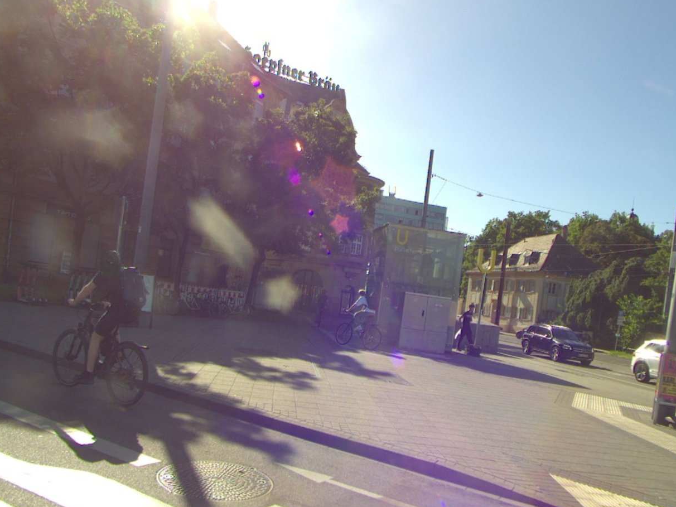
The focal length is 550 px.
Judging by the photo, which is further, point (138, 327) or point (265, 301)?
point (265, 301)

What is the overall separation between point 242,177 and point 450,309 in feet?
56.8

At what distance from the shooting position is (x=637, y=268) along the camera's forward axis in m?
52.4

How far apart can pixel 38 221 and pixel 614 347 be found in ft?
155

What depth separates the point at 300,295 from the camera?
51974 mm

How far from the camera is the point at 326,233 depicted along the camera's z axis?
35507 mm

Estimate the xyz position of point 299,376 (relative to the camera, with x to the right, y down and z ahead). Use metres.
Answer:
(-0.66, 2.04, 9.38)

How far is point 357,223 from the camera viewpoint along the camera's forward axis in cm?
3291

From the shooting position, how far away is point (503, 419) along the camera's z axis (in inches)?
317

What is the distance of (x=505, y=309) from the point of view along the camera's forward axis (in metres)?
69.8

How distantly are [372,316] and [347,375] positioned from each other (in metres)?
5.52

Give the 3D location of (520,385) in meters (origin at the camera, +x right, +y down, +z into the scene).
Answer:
(4.22, 2.92, 12.47)

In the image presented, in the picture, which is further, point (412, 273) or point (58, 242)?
point (58, 242)

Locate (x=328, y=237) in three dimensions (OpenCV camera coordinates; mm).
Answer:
(-614, -952, 35741)

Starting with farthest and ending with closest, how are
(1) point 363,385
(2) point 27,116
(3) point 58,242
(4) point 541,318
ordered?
1. (4) point 541,318
2. (3) point 58,242
3. (2) point 27,116
4. (1) point 363,385

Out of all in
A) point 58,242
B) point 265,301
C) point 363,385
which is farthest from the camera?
point 265,301

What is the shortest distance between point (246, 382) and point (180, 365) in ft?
4.88

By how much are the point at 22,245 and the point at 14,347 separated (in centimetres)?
1980

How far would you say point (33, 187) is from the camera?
26546 mm

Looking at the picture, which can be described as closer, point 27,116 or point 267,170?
point 27,116

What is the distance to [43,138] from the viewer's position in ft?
72.4

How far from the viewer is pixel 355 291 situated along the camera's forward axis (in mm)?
50475

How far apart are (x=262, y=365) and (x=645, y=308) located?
47.4 m
